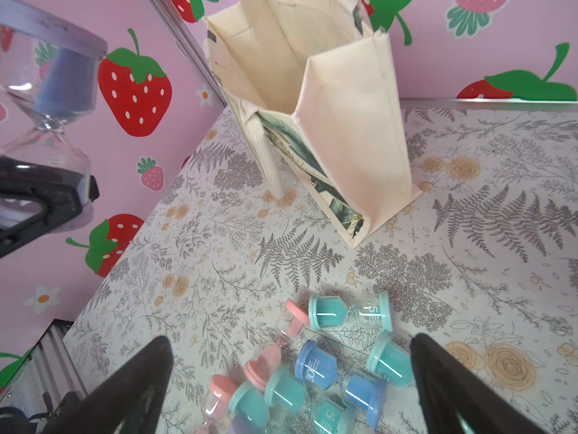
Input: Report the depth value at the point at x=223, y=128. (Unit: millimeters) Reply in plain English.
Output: The distance from the camera to the point at x=223, y=128 is 697 millimeters.
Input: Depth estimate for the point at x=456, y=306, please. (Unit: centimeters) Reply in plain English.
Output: The point at x=456, y=306 appears at a camera distance of 29.2 centimeters.
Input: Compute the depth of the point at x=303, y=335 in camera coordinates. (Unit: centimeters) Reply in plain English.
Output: Measured from the camera, the point at x=303, y=335 is 34.9 centimeters away.
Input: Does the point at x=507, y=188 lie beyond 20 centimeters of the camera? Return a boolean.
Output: True
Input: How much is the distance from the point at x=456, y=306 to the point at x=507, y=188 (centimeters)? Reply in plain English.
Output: In the real scene, the point at x=456, y=306 and the point at x=507, y=188 are separated by 16.9 centimeters, point to point.
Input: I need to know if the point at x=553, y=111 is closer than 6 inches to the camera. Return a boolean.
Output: False
